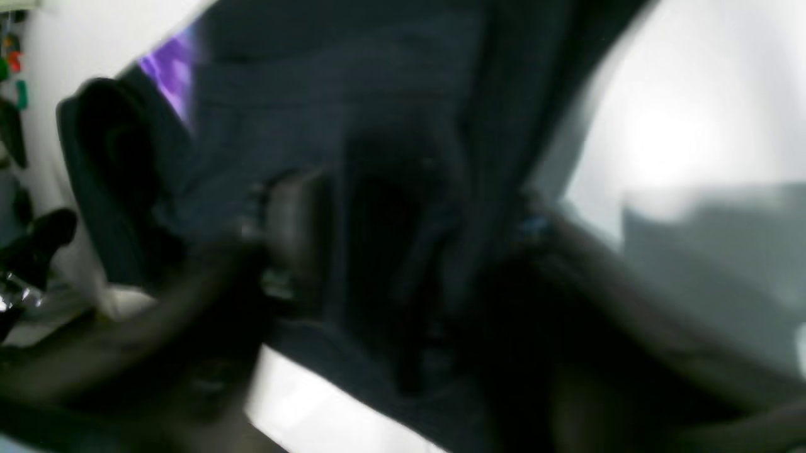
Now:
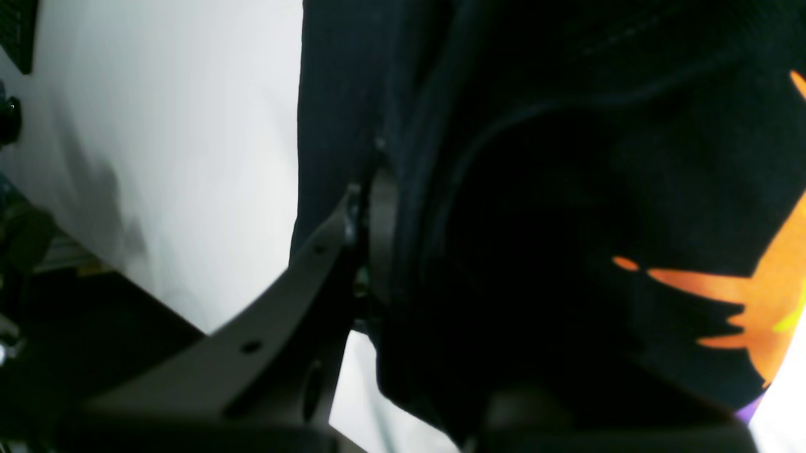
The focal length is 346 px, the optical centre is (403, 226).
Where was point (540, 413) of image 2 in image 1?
on the gripper
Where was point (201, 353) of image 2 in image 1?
on the gripper
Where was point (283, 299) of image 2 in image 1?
on the gripper
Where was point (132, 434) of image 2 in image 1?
on the gripper
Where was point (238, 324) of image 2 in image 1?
on the gripper
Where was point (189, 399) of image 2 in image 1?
on the gripper
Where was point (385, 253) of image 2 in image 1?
moved
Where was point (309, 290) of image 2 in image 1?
on the gripper
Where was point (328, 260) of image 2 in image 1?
on the gripper
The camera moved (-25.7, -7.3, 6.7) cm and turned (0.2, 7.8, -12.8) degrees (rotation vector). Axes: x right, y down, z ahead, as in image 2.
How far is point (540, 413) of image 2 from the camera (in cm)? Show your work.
Match in image 1: it moves with the camera, so can't triangulate
Depth ≈ 5.0 cm
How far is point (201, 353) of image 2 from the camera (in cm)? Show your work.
Match in image 1: it moves with the camera, so can't triangulate
Depth ≈ 5.6 cm
